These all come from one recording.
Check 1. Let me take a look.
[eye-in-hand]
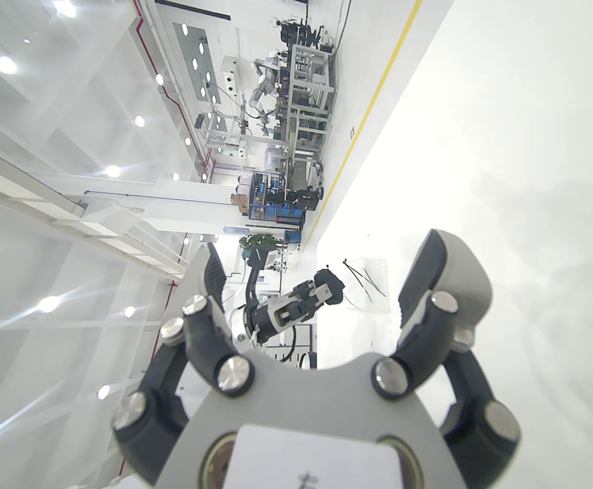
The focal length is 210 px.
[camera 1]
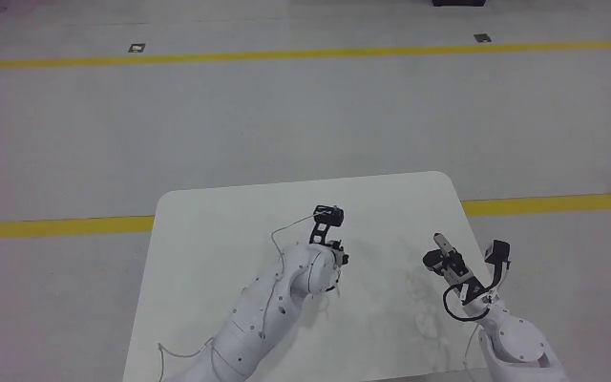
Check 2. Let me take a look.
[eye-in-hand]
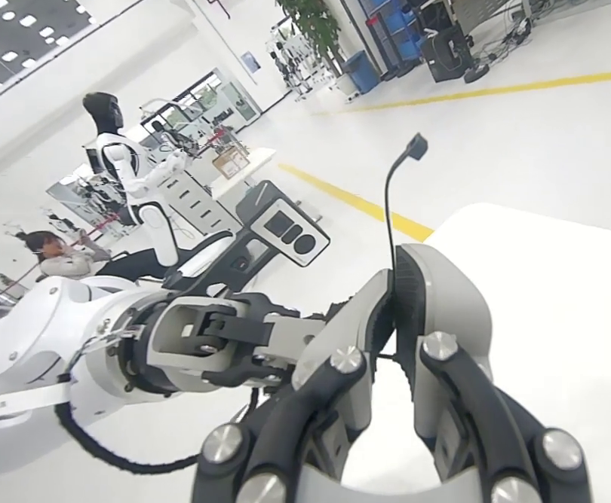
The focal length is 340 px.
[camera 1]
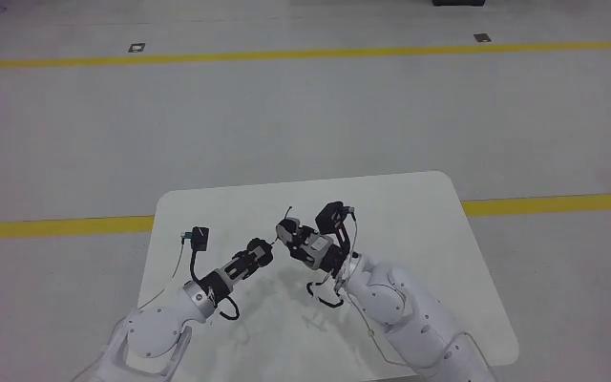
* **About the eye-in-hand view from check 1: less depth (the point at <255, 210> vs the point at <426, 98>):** The point at <426, 98>
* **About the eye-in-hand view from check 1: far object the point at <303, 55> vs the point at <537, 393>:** The point at <303, 55>
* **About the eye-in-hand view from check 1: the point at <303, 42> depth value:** 3.96 meters
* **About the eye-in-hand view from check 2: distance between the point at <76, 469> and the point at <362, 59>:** 5.48 meters
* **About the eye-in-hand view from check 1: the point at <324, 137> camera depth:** 4.27 meters
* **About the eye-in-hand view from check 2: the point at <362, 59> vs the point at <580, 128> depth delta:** 3.52 meters
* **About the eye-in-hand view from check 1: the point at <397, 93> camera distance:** 1.65 meters
